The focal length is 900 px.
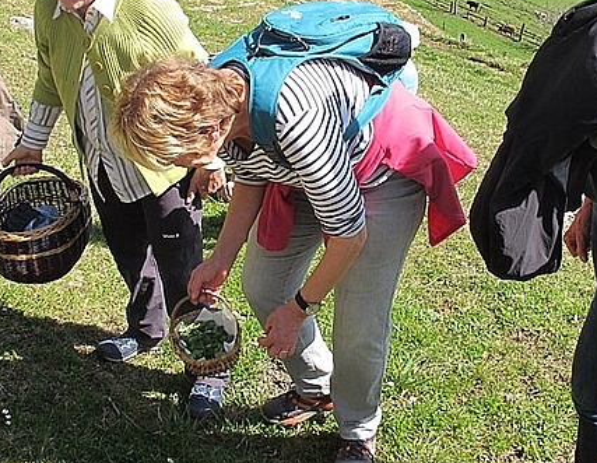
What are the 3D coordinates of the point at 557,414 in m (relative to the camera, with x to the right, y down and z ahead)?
(1.14, 0.80, 3.96)

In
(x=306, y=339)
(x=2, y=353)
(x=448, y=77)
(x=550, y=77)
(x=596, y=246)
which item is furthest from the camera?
(x=448, y=77)

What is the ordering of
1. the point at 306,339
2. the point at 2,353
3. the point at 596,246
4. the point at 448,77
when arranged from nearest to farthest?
the point at 596,246, the point at 306,339, the point at 2,353, the point at 448,77

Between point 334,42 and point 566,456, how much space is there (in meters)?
2.06

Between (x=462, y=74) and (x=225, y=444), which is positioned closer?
(x=225, y=444)

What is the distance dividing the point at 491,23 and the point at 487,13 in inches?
116

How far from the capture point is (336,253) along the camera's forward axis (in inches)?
109

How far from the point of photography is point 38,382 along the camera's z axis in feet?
13.3

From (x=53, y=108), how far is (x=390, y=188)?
178 centimetres

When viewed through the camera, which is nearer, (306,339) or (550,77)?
(550,77)

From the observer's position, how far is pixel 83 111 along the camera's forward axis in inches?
147

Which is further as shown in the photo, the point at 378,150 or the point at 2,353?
the point at 2,353

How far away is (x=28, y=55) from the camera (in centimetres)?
1001

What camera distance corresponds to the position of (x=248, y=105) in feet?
8.31

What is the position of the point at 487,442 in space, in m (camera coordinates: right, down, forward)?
(0.79, 0.88, 3.80)

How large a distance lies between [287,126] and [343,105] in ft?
0.77

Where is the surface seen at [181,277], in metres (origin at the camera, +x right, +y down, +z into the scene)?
(-0.51, 0.20, 3.94)

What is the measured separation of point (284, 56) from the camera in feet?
8.54

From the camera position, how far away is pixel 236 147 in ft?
9.11

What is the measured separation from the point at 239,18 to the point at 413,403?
1252 centimetres

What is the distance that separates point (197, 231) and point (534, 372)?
5.78 ft

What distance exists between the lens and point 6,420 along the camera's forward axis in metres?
3.80

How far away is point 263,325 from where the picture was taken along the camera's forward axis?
3277 mm
